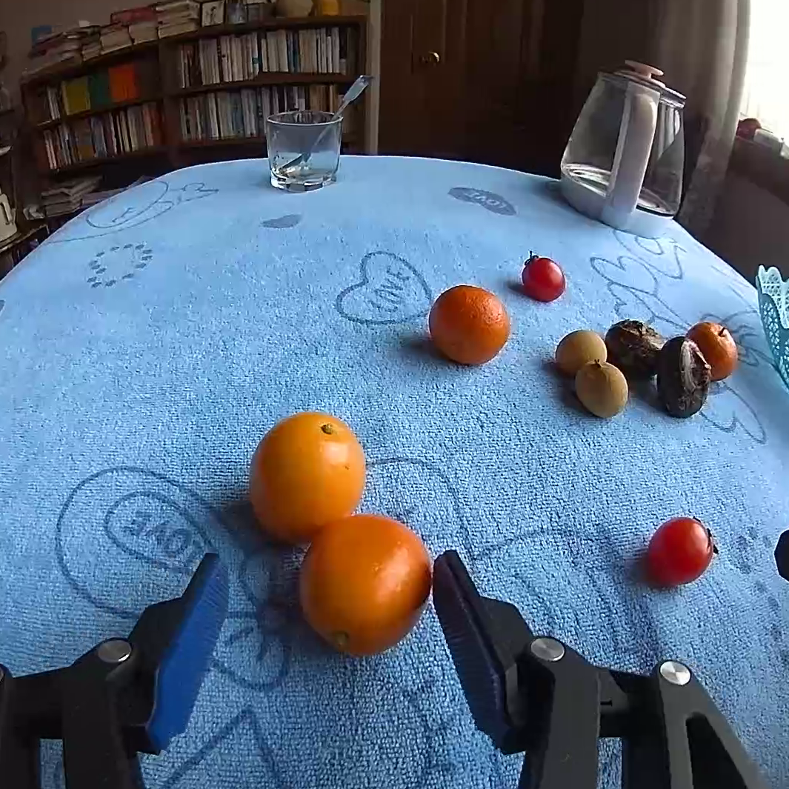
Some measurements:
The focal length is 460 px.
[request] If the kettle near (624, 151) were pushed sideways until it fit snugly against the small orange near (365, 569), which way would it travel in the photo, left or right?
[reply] left
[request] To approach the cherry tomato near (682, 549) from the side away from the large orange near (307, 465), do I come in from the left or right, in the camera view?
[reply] right
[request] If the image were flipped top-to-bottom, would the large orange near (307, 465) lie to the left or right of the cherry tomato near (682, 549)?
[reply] left
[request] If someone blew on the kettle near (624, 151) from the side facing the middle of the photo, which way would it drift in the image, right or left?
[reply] right
